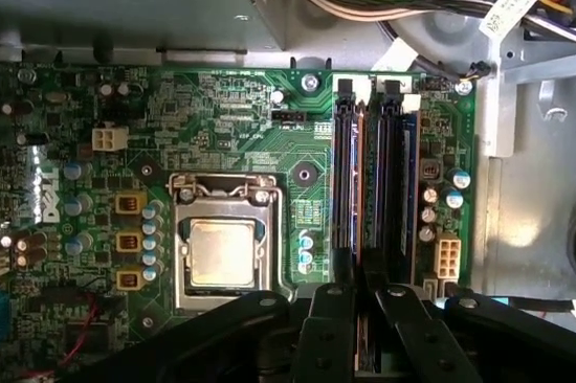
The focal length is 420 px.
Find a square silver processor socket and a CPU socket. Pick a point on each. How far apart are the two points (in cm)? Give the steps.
Square silver processor socket: pixel (220, 262), depth: about 19.5 cm
CPU socket: pixel (226, 241), depth: about 19.4 cm
Difference in the image plane: about 1.1 cm
Depth difference = 19.5 - 19.4 = 0.1 cm
Straight-line distance = sqrt(difference in the image plane^2 + depth difference^2) = sqrt(1.1^2 + 0.1^2) = 1.1 cm
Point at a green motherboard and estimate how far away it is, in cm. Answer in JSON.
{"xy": [157, 194], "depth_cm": 19.6}
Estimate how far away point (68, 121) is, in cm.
19.4
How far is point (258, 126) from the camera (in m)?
0.195
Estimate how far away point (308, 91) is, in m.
0.194
